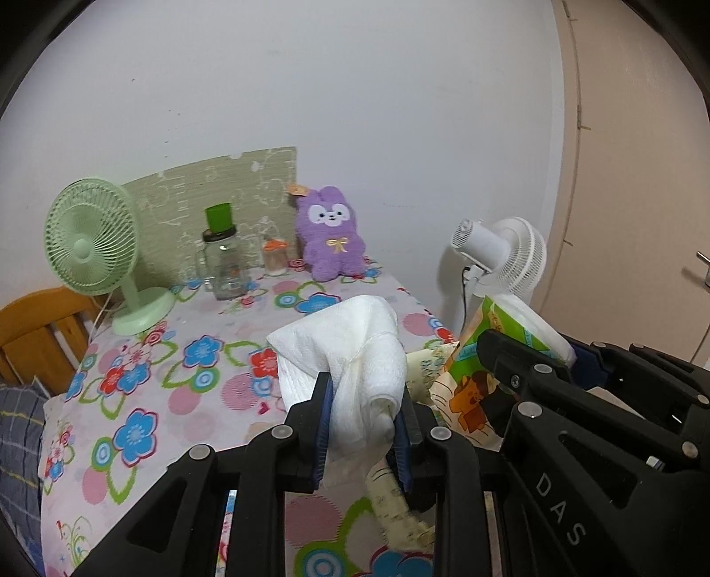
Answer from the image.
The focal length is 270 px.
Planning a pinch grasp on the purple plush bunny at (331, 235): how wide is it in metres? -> 0.131 meters
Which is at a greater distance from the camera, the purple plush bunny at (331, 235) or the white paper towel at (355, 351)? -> the purple plush bunny
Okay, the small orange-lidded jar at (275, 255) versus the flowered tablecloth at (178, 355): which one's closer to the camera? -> the flowered tablecloth
